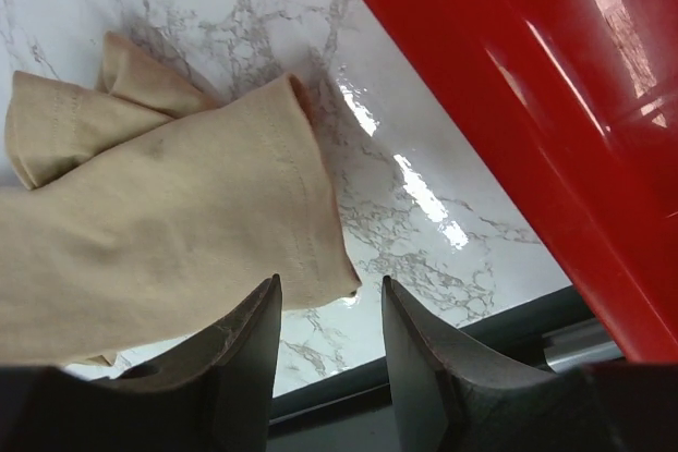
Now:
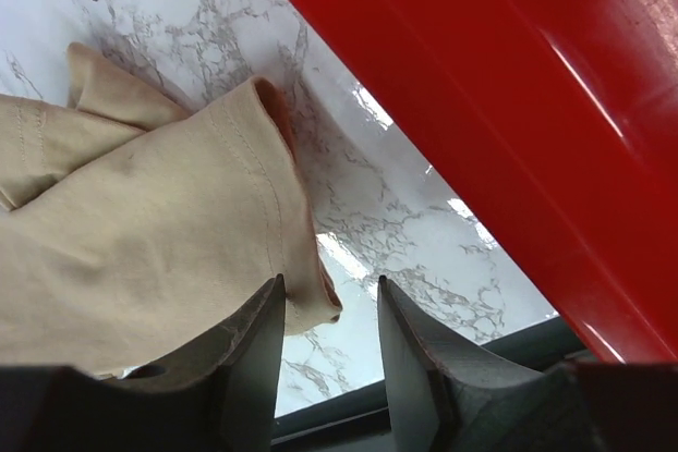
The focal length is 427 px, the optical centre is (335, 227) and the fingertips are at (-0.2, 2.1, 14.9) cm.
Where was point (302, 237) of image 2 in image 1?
[328, 220]
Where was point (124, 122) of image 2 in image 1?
[154, 109]
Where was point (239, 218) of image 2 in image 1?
[265, 201]
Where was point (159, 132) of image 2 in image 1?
[191, 119]
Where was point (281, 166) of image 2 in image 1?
[310, 155]
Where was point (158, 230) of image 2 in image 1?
[181, 212]
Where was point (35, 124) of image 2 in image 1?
[71, 107]
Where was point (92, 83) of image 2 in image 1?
[126, 71]
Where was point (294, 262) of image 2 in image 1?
[319, 242]
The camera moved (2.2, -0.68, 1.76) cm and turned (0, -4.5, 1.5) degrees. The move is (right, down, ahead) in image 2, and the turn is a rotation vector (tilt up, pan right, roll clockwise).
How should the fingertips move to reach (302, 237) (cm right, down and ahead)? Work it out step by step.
Same point in image 1: (328, 220)
Lens distortion: small
Without the rotation = (328, 220) rotated by (0, 4.5, -1.5) degrees = (361, 220)
Parallax in x = 361 - 302 = 59 px
Pixels from centre = 361 - 335 = 26 px
Depth = (focal length × move right - pixels from centre × move ahead) / parallax = (427 × 2.2 - 26 × 1.76) / 59 = (939.4 - 45.76) / 59 = 893.64 / 59 = 15.1 cm
Right of the camera = (x - centre x) × depth / focal length = (302 - 335) × 15.1 / 427 = -1.2 cm
Down from the camera = (y - centre y) × depth / focal length = (237 - 227) × 15.1 / 427 = 0.4 cm
From the fingertips = (right, down, depth) - fingertips = (-1.2, 0.4, 15.1) - (-0.2, 2.1, 14.9) = (-1.0, -1.7, 0.2) cm
Between the fingers? maybe
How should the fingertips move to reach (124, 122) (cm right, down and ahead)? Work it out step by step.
Same point in image 1: (154, 109)
Lens distortion: small
Without the rotation = (154, 109) rotated by (0, 4.5, -1.5) degrees = (189, 117)
Parallax in x = 189 - 124 = 65 px
Pixels from centre = 189 - 335 = -146 px
Depth = (focal length × move right - pixels from centre × move ahead) / parallax = (427 × 2.2 - (-146) × 1.76) / 65 = (939.4 - (-256.96)) / 65 = 1196.36 / 65 = 18.4 cm
Right of the camera = (x - centre x) × depth / focal length = (124 - 335) × 18.4 / 427 = -9.1 cm
Down from the camera = (y - centre y) × depth / focal length = (122 - 227) × 18.4 / 427 = -4.5 cm
From the fingertips = (right, down, depth) - fingertips = (-9.1, -4.5, 18.4) - (-0.2, 2.1, 14.9) = (-8.9, -6.6, 3.5) cm
Between the fingers? no
